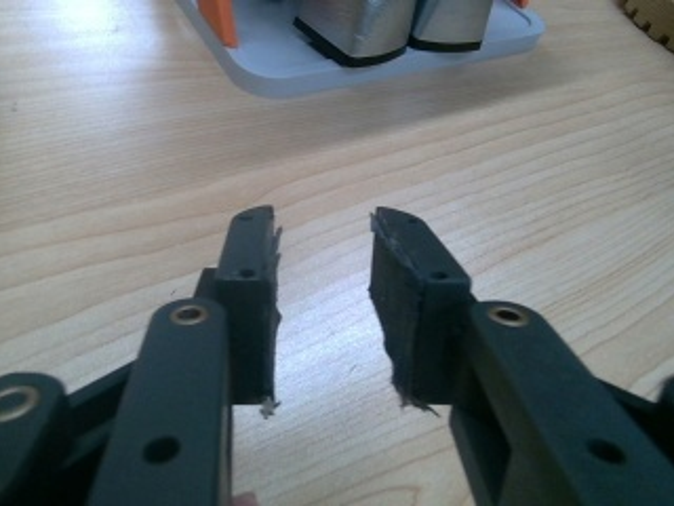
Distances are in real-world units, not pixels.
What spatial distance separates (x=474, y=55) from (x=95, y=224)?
10.11 inches

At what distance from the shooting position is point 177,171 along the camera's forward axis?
0.19 meters

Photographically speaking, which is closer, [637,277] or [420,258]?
[420,258]

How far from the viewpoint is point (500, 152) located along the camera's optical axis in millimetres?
257

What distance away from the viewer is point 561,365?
6.7 cm

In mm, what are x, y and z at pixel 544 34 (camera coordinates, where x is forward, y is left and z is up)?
(357, -155, 164)

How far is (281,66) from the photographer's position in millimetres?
237

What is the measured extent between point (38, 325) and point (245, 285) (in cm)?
10.5

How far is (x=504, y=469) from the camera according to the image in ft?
0.23

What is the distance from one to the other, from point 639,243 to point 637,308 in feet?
0.14

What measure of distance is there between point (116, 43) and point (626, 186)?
0.949 ft

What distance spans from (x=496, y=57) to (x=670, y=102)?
5.11 inches

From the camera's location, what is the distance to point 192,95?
8.79 inches

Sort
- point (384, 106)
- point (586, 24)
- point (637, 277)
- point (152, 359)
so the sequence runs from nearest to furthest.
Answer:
point (152, 359) → point (637, 277) → point (384, 106) → point (586, 24)

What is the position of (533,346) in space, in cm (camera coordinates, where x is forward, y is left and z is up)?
(7.1, -2.9, -1.4)

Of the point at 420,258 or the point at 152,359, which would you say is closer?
the point at 152,359

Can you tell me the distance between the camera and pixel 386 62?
0.865ft

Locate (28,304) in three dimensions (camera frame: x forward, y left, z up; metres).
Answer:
(0.144, 0.104, -0.017)

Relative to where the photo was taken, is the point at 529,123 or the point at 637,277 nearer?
the point at 637,277

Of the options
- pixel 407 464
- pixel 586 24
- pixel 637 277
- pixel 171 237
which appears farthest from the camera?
pixel 586 24

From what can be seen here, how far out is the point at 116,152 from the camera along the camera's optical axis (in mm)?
190

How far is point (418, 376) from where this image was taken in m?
0.09

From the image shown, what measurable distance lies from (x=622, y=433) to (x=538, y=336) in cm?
1.9
